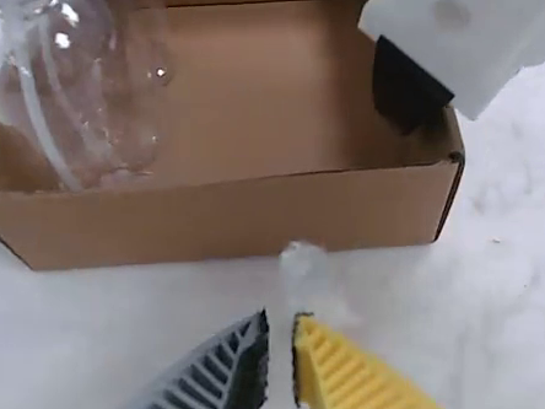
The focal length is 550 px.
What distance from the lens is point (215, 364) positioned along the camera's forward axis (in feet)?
0.37

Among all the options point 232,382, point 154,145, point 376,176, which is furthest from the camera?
point 154,145

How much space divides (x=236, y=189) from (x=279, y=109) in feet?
0.32

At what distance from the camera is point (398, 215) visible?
20.8 centimetres

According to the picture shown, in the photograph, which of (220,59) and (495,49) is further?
(220,59)

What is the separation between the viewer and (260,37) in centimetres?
30.8

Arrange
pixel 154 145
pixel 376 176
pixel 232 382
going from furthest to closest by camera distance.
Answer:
pixel 154 145 → pixel 376 176 → pixel 232 382

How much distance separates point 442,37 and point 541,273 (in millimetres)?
127

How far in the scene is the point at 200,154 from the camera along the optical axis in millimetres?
266

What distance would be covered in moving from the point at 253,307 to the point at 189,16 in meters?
0.18

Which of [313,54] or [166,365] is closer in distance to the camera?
[166,365]

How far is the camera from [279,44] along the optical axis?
0.998 feet

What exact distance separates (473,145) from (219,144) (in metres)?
0.12

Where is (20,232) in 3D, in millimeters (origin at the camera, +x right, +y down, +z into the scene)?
(-92, 10, 210)

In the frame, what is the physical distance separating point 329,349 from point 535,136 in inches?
7.11

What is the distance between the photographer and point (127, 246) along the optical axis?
0.22 metres

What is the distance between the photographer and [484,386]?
192mm

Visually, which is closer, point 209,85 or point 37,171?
point 37,171

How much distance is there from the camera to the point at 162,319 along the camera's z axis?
0.22 meters

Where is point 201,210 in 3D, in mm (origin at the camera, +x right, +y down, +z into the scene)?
(-25, 2, 201)

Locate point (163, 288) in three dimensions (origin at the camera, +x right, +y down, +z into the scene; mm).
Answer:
(-44, 34, 226)

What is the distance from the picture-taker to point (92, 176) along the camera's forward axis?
235 millimetres

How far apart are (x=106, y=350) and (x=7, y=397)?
0.118 feet
